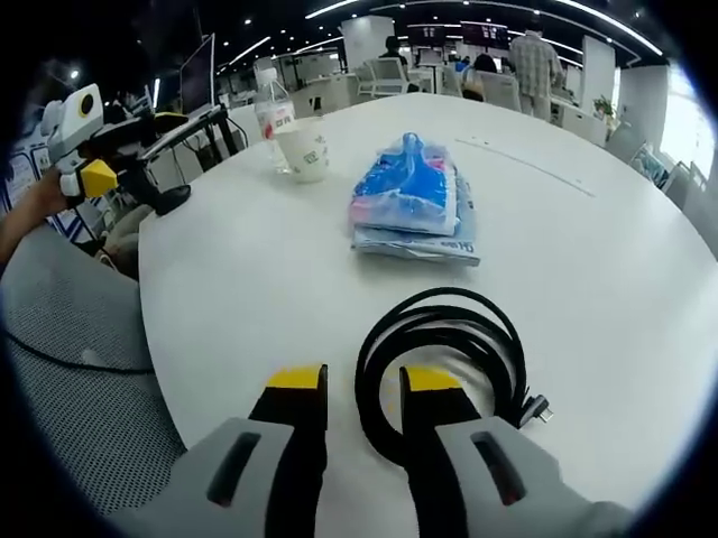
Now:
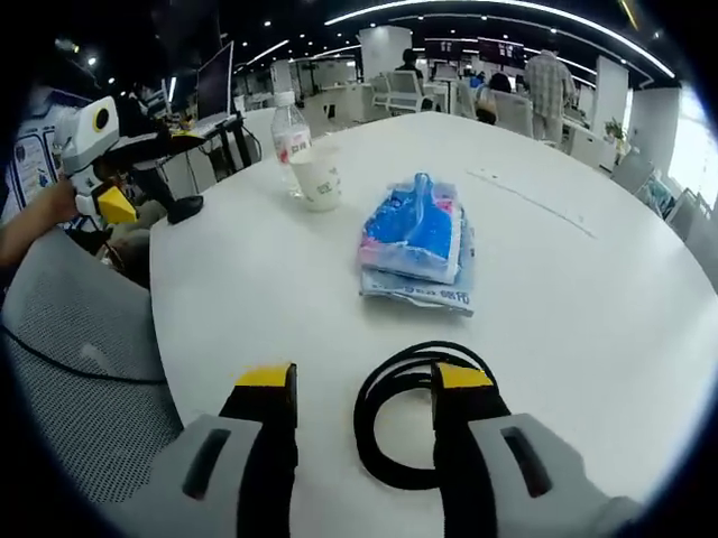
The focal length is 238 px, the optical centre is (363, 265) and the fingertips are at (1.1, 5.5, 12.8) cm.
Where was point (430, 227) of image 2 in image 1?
[423, 180]
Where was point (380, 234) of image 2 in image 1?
[371, 192]
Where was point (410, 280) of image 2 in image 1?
[406, 234]
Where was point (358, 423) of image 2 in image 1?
[360, 391]
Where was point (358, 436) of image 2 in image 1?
[360, 408]
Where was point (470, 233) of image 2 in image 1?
[466, 188]
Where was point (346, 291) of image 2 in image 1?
[338, 252]
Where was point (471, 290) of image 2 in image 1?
[474, 240]
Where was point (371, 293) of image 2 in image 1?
[364, 245]
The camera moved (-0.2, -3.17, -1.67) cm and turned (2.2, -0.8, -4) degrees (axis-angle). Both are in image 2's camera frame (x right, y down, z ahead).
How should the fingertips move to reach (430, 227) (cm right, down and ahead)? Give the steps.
Match in image 1: (423, 180)
Lens distortion: too large to triangulate
Depth ≈ 24.2 cm
Right of the camera ≈ 7.1 cm
Down from the camera ≈ -4.0 cm
Offset = (right, down, depth) - fingertips = (7.1, -4.0, 24.2) - (1.1, 5.5, 12.8) = (6.0, -9.5, 11.4) cm
Is that point where the fingertips would close? no
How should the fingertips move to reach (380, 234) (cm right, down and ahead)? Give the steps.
Match in image 1: (371, 192)
Lens distortion: too large to triangulate
Depth ≈ 27.1 cm
Right of the camera = (x - centre x) * depth / focal length = (380 - 363) * 27.1 / 238 = 1.9 cm
Down from the camera = (y - centre y) * depth / focal length = (234 - 265) * 27.1 / 238 = -3.5 cm
Offset = (right, down, depth) - fingertips = (1.9, -3.5, 27.1) - (1.1, 5.5, 12.8) = (0.8, -9.0, 14.3) cm
Is that point where the fingertips would close? no
